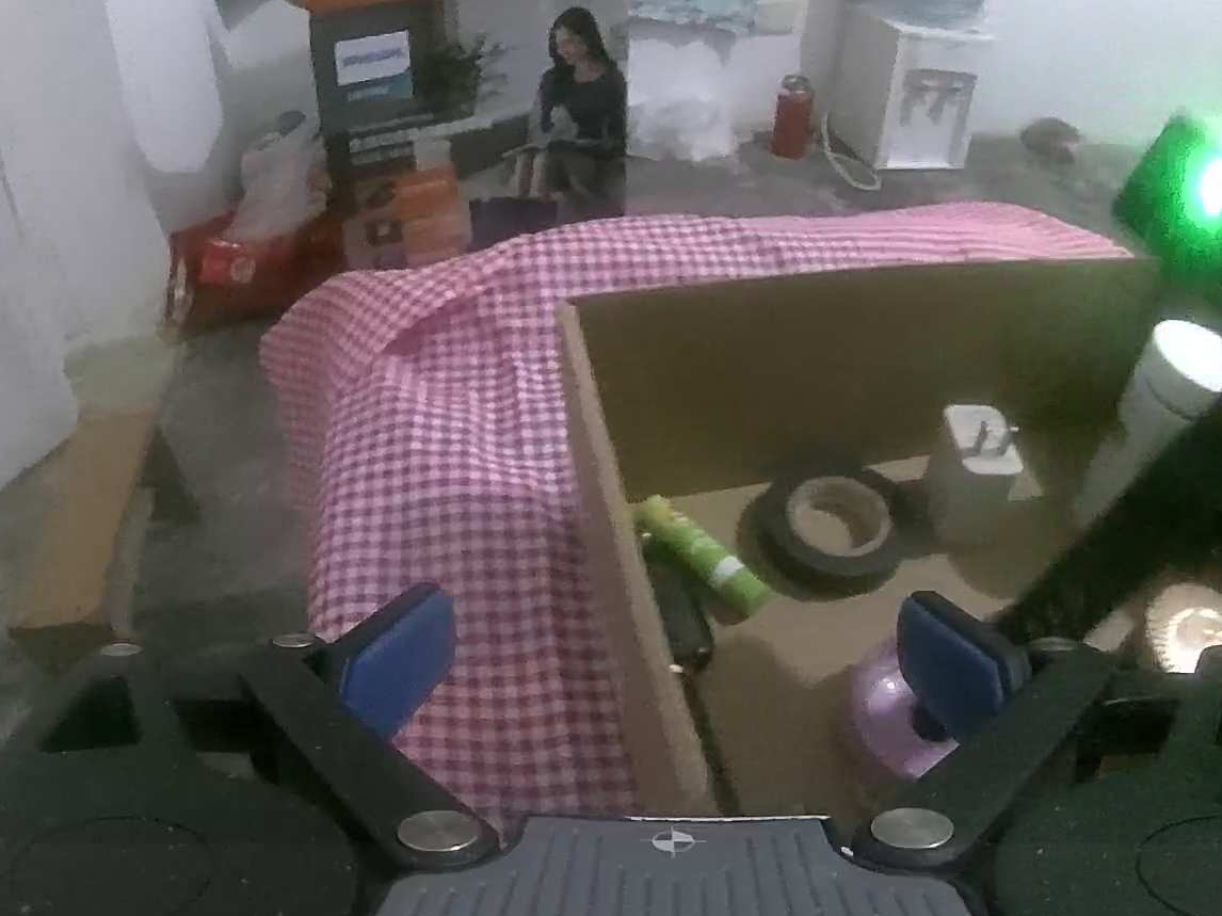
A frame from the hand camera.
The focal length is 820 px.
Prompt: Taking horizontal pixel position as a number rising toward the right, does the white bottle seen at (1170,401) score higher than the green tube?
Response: yes

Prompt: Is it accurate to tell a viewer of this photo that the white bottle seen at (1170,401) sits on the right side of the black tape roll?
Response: yes

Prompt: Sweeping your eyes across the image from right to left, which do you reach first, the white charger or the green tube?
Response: the white charger

